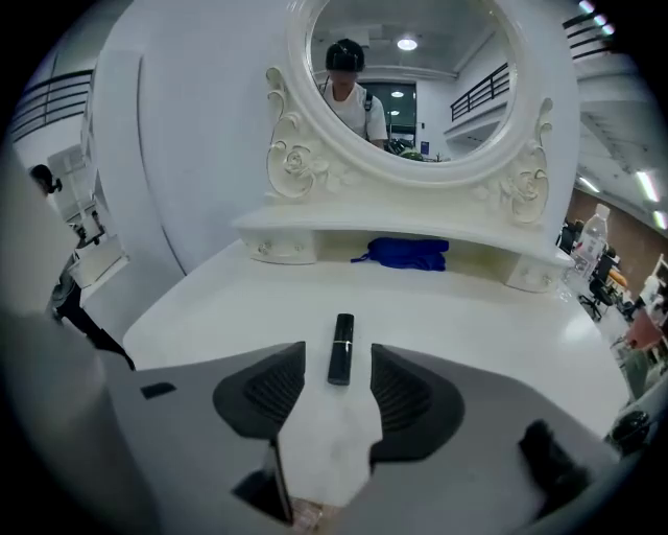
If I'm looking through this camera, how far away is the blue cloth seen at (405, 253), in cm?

29.1 cm

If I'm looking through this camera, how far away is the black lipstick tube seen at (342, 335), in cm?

15.6 cm

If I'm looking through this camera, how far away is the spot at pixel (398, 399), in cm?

6.5 cm

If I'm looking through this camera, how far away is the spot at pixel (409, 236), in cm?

31.6 cm

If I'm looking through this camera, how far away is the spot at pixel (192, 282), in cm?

27.1 cm

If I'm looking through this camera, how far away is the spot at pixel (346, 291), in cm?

24.3 cm

